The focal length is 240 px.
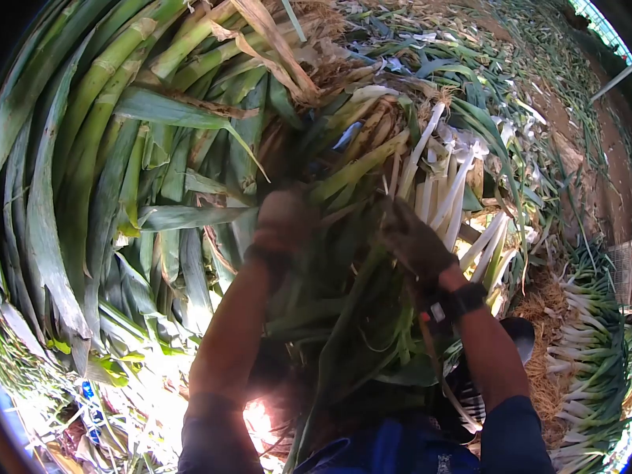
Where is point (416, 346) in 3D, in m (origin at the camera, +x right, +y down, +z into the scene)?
(0.156, 0.174, 0.329)

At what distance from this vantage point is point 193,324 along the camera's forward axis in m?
0.42

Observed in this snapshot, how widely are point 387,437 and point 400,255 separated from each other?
0.26m

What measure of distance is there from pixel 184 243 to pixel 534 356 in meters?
1.10

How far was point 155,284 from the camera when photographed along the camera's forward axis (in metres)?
0.29

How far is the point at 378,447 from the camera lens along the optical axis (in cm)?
20.7

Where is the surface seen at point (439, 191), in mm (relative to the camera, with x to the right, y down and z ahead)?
(268, -101, 472)

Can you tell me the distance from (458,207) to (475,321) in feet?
0.91

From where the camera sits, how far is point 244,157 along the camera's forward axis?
1.112 feet

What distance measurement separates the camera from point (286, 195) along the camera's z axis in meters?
0.36

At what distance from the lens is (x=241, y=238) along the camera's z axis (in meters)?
0.38

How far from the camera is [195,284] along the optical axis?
0.34 meters

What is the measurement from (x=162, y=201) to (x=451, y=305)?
0.41 metres

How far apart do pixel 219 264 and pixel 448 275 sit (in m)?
0.35

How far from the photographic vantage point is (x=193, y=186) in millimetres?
289

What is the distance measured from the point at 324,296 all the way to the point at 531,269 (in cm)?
97.7

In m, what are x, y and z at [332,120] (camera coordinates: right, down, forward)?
(0.034, -0.268, 0.511)

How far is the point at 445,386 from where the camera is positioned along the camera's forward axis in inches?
10.57
